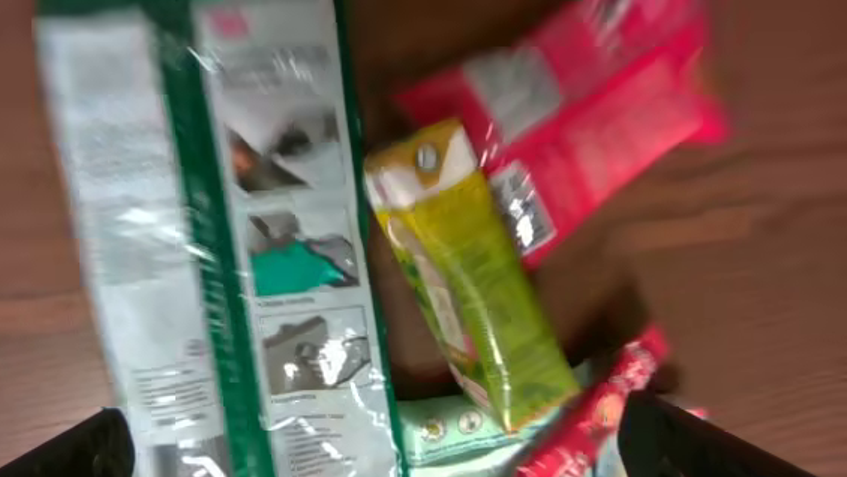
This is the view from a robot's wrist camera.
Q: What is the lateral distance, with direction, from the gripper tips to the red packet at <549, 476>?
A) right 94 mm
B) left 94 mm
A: A
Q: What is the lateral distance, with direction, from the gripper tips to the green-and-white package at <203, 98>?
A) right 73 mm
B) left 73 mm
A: B
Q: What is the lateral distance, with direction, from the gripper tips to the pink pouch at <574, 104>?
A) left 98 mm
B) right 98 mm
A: B
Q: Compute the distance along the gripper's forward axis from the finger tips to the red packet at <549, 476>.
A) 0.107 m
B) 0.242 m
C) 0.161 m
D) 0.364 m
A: A
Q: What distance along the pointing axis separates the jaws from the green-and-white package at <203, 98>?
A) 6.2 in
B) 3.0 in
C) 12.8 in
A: A
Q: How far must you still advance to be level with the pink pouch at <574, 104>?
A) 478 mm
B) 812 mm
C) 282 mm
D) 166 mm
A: D
